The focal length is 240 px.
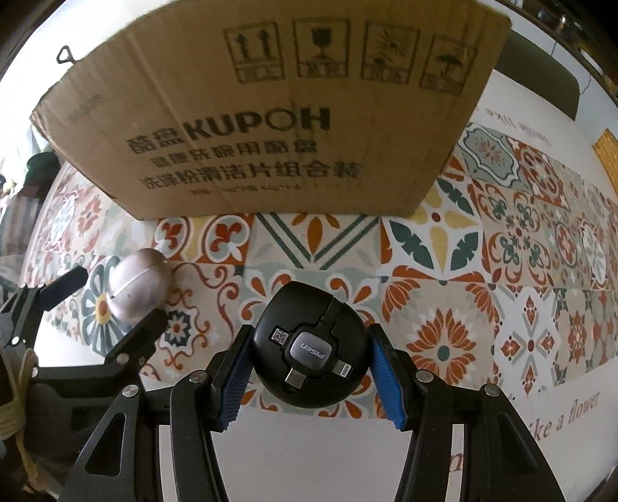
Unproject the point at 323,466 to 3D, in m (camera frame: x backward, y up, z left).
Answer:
(-0.107, -0.134, -0.009)

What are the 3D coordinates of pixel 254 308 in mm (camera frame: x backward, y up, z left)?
(-149, -36, 35)

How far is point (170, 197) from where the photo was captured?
14.9cm

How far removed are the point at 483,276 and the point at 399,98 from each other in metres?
0.14

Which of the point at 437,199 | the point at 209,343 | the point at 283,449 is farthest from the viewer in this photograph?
the point at 437,199

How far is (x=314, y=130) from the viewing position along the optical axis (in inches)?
3.78

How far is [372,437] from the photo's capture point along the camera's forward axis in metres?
0.11

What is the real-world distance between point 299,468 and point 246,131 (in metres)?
0.19

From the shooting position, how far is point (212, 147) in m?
0.10

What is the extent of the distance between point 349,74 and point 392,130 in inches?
1.33

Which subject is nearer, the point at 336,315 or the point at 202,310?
the point at 336,315

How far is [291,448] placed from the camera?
11.3 centimetres

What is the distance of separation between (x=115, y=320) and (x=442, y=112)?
255mm

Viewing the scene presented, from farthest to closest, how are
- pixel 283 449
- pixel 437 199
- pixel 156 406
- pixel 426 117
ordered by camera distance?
pixel 437 199 > pixel 283 449 > pixel 426 117 > pixel 156 406

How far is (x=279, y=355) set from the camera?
0.10 meters

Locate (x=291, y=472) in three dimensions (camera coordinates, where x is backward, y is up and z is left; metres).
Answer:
(-0.106, -0.140, 0.012)

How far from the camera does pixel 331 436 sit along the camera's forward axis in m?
0.12

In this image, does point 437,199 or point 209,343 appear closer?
point 209,343

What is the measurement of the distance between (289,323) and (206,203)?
10.8cm

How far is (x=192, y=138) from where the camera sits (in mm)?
98

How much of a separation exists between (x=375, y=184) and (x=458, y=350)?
12.0cm

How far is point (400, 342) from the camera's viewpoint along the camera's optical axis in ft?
0.44

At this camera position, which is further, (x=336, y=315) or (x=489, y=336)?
(x=489, y=336)
